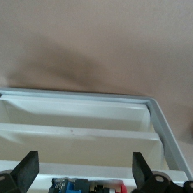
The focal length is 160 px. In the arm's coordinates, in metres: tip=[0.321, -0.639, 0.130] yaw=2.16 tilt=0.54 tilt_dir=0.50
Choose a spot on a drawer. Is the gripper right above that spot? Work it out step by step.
Drawer: at (73, 135)
Spot straight below the gripper: (93, 88)
Error right in the image ≈ -0.021 m
Error up in the image ≈ -0.017 m
Image right, in the arm's axes = (cos(yaw), sin(yaw)) = (cos(2.16), sin(2.16)) = (-0.556, 0.831)
Image up, in the arm's axes = (-sin(yaw), cos(yaw)) = (-0.831, -0.556)
Move = error right × image right + error up × image up = -0.021 × (-0.556, 0.831) + (-0.017) × (-0.831, -0.556) = (0.026, -0.008) m
Goal = tip + move = (0.321, -0.639) + (0.026, -0.008) = (0.347, -0.647) m
Distance to move = √(0.026² + (-0.008)²) = 0.027 m
Lined up (within 0.02 m)? 0.027 ≥ 0.02, so no
